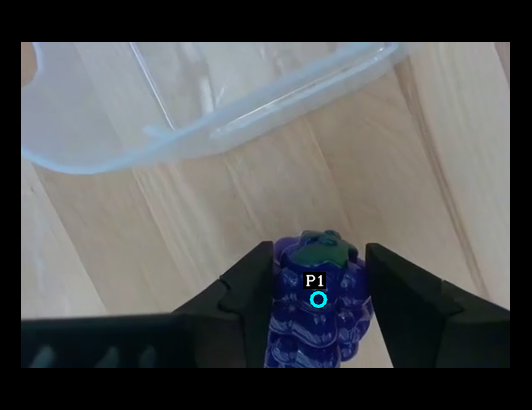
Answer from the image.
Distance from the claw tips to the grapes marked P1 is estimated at 1.9 centimeters.
